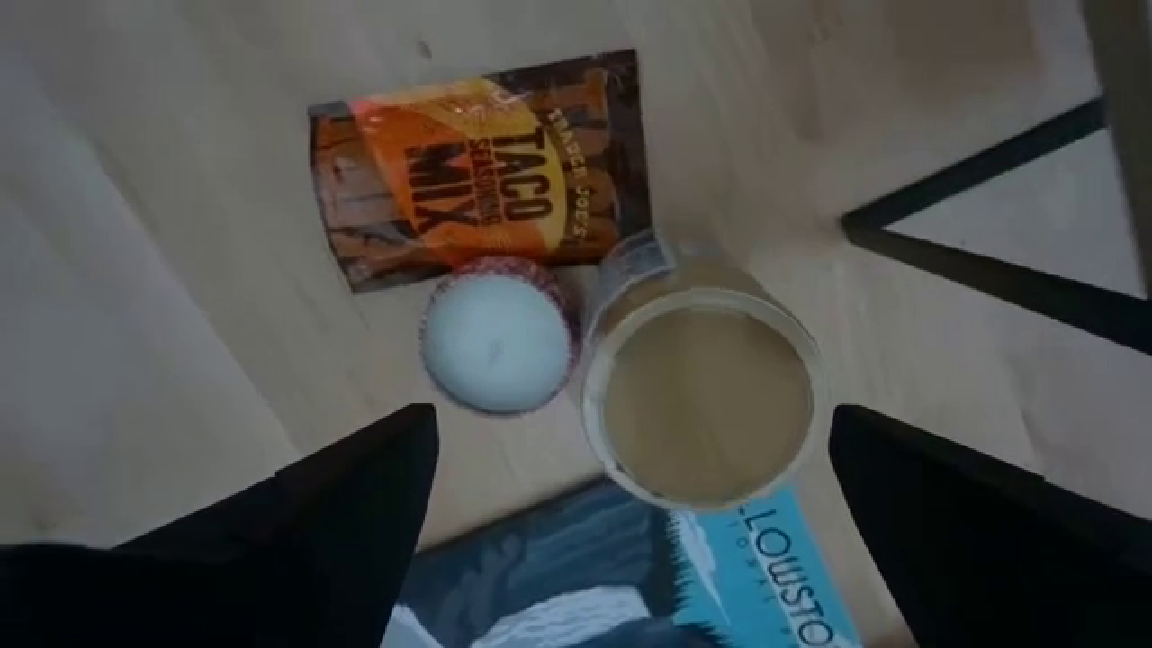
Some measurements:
Judging from the image, how far is the orange packet near column 479, row 162 from the white disc near column 495, row 339? (in cm) A rough figure will do. Say it as you would aloud. -> seven centimetres
Okay, and how long is the orange packet? (in cm) A rough figure will do. Say it as you would aloud. -> thirteen centimetres
From this photo, how wide is the orange packet? (in cm) A rough figure will do. Say it as you would aloud. -> seven centimetres
Out of the tan jar and the white disc, which one is the farther away? -> the white disc
the depth at the orange packet? (in cm) A rough figure will do. Say it as you would aloud. -> twenty-two centimetres
